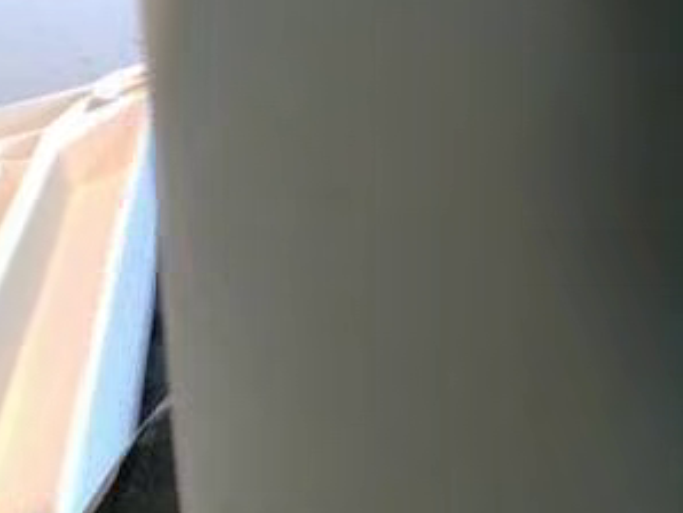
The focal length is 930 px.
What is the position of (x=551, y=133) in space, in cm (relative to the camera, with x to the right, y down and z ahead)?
(1.1, -0.6, 4.8)

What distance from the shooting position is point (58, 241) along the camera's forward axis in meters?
0.364

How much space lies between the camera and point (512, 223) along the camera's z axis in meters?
0.050

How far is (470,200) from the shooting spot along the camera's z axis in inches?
1.98

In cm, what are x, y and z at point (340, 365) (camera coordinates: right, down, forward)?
(0.0, 0.7, 5.6)

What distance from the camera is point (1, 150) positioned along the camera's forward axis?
46.3cm

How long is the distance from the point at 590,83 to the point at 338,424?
25mm

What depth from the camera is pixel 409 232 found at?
52 millimetres

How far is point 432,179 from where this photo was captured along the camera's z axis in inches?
2.00

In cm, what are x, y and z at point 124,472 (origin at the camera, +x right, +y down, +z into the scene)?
(-1.7, 1.7, 7.3)

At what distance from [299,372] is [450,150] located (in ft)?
0.057

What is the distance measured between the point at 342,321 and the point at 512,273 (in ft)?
0.036

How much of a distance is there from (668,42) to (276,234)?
2.5cm

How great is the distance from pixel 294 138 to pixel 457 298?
13 mm

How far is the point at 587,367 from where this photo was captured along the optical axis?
0.165ft

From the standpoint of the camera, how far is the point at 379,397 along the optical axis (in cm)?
5.5

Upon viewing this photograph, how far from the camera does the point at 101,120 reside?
46.3cm
